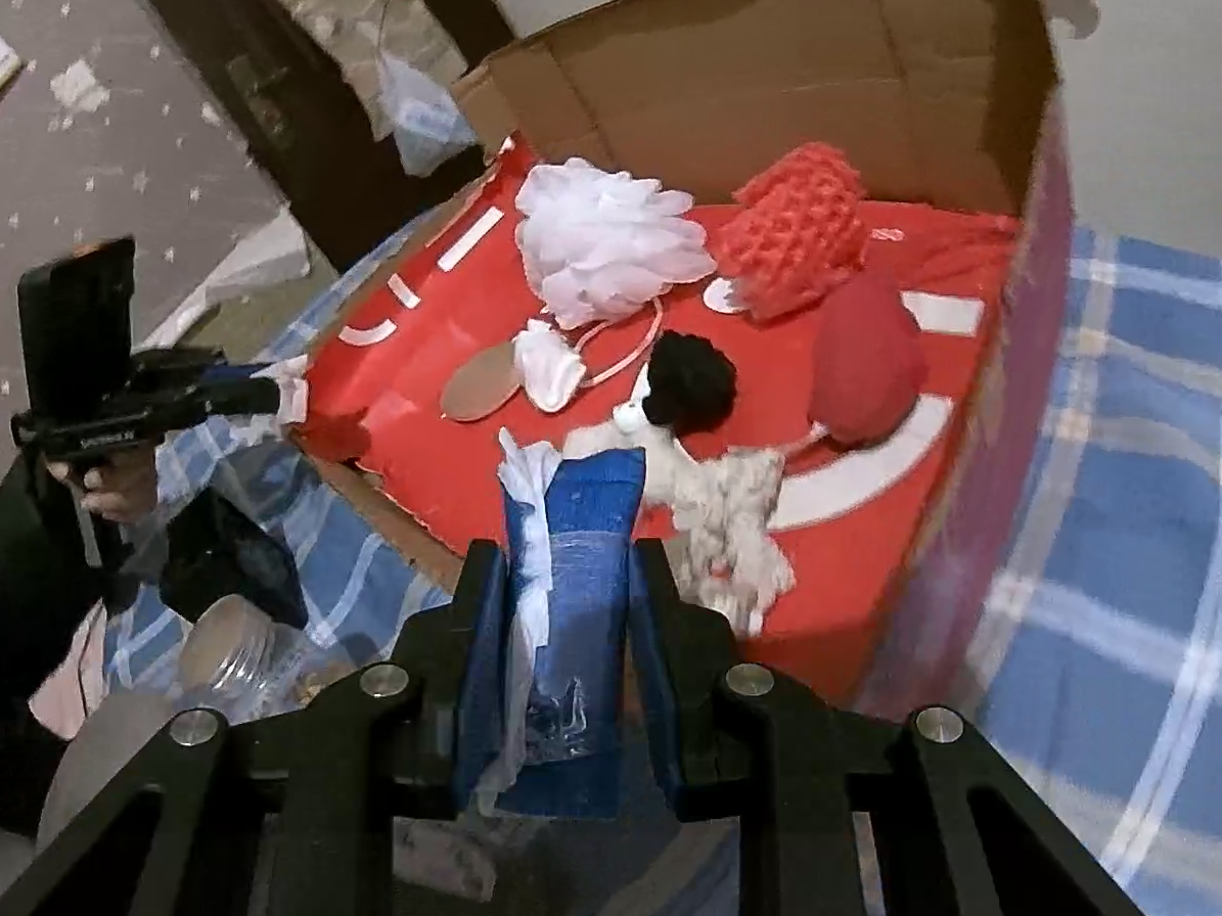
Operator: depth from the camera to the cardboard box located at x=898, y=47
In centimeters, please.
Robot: approx. 21.3 cm
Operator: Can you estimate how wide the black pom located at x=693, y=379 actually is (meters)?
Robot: approx. 0.033 m
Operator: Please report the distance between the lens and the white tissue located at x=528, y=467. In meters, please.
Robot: approx. 0.128 m
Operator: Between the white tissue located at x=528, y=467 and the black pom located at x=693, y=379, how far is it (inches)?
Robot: approx. 4.4 in
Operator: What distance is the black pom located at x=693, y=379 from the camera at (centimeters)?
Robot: approx. 22.4 cm
